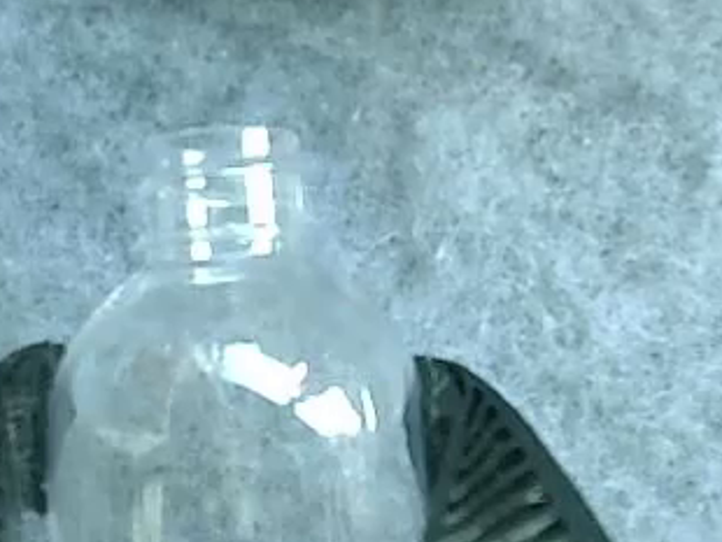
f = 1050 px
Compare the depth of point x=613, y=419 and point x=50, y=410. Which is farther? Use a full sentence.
For point x=613, y=419 versus point x=50, y=410, the deeper object is point x=613, y=419.
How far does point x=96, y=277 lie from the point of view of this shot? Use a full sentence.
The picture puts point x=96, y=277 at a depth of 5.8 in.
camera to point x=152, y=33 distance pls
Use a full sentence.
Point x=152, y=33 sits 5.8 in from the camera.
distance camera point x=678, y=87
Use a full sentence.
The range from the camera to point x=678, y=87 is 6.4 in.
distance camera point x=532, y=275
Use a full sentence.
Point x=532, y=275 has a depth from the camera of 6.2 in.
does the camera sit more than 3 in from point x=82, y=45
Yes
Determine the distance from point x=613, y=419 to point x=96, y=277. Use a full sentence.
Point x=96, y=277 lies at a distance from point x=613, y=419 of about 3.1 in.
